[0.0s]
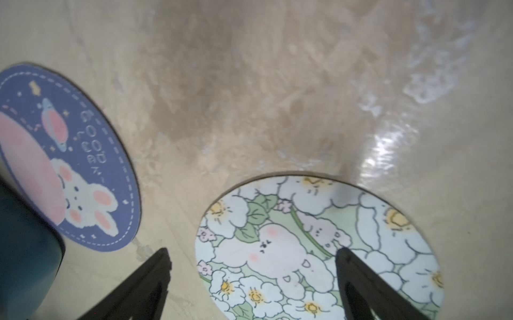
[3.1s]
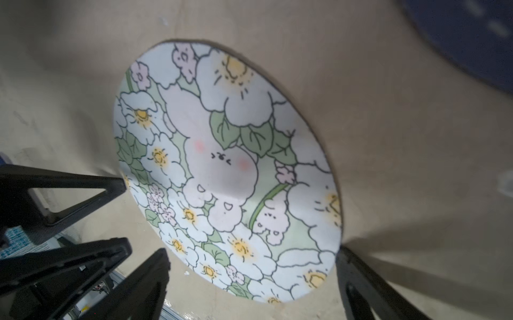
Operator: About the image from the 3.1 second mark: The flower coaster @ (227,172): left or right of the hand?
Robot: Left.
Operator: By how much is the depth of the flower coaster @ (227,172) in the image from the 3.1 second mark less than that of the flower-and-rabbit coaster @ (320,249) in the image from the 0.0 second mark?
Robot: 34 mm.
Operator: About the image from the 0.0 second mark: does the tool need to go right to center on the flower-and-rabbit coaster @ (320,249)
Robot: Yes.
